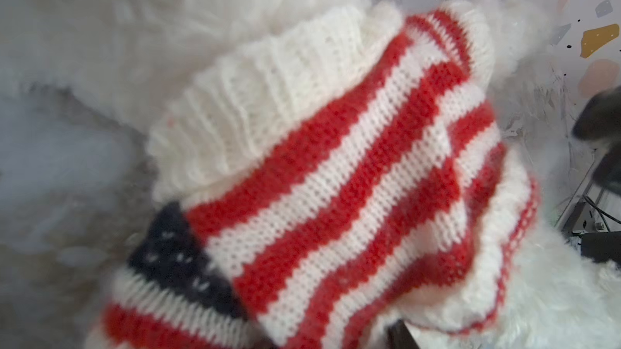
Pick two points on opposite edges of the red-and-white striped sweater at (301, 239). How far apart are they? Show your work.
Actual span ≈ 11.7 cm
Edges: (111, 301), (524, 168)
Apparent span = √((524 − 111)² + (301 − 168)²) = 434 px
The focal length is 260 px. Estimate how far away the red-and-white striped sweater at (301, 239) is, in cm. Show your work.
Distance = focal length × actual span ÷ apparent span = 260 × 11.7 ÷ 434 = 7.0 cm
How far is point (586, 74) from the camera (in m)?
0.49
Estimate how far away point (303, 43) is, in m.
0.06
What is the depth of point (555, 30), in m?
0.49
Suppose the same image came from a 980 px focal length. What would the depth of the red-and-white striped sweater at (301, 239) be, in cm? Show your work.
Distance = focal length × actual span ÷ apparent span = 980 × 11.7 ÷ 434 = 26.4 cm
